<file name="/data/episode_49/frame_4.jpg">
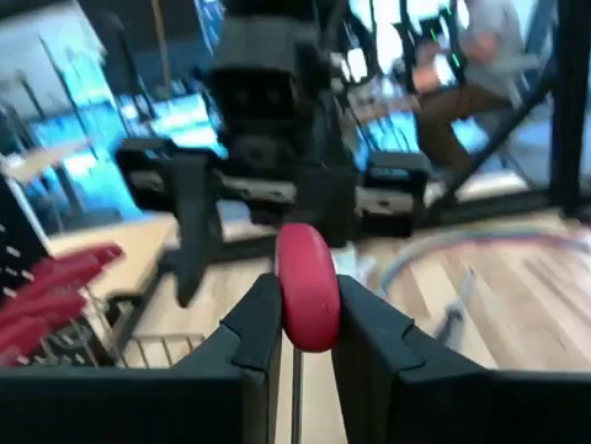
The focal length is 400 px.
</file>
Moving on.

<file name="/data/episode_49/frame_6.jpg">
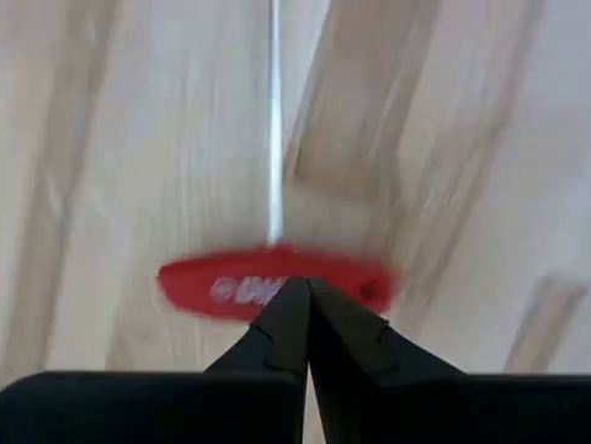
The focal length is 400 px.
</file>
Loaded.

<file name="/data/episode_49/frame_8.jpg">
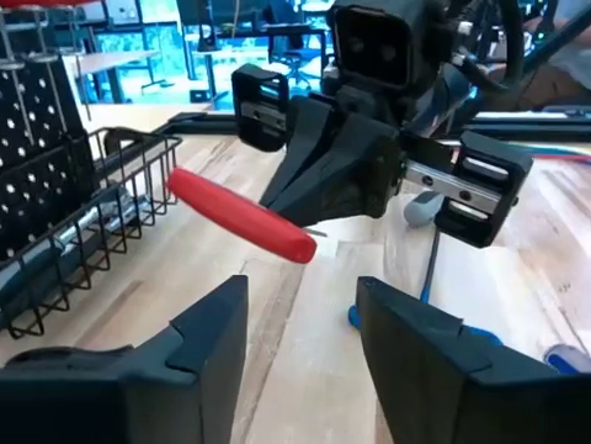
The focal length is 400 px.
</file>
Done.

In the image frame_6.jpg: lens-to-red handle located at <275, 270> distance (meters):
0.120
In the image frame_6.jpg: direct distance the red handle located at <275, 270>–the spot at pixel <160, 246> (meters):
0.041
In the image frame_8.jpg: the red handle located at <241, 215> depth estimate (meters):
0.154
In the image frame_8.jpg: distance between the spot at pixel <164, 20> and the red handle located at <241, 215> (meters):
4.337
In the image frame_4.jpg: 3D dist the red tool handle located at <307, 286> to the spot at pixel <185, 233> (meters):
0.125
